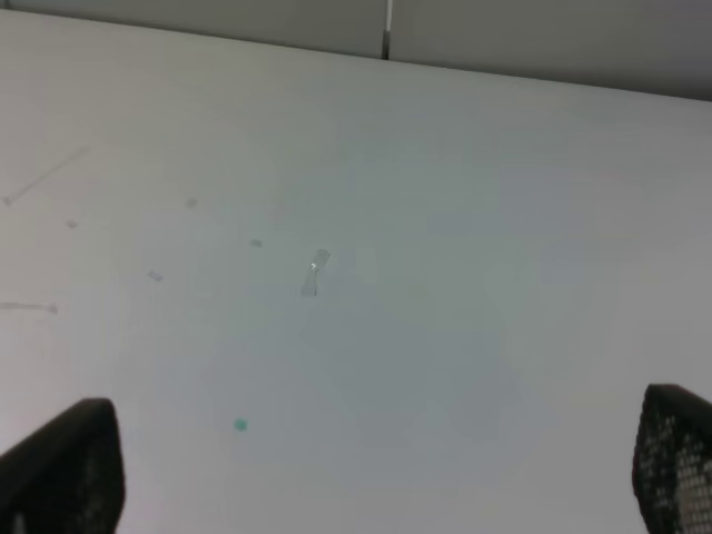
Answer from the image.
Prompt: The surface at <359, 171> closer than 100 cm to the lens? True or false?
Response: true

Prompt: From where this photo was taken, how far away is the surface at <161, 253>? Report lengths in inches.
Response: 19.3 in.

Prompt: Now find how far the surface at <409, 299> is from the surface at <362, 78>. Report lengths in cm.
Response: About 27.4 cm.

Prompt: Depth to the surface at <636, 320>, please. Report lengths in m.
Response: Depth: 0.468 m.

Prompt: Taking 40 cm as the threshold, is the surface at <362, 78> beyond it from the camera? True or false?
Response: true

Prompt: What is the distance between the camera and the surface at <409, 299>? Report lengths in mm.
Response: The camera is 473 mm from the surface at <409, 299>.

